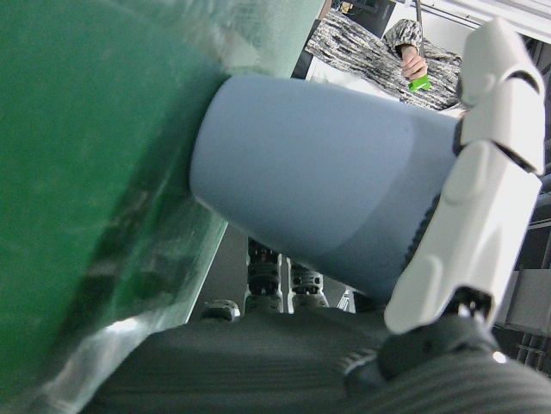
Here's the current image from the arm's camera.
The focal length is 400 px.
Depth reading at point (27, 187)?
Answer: 6.9 cm
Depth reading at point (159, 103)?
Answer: 10.1 cm
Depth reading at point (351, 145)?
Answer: 10.7 cm
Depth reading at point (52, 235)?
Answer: 8.1 cm
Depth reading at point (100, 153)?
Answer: 8.5 cm
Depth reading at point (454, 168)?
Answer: 8.7 cm
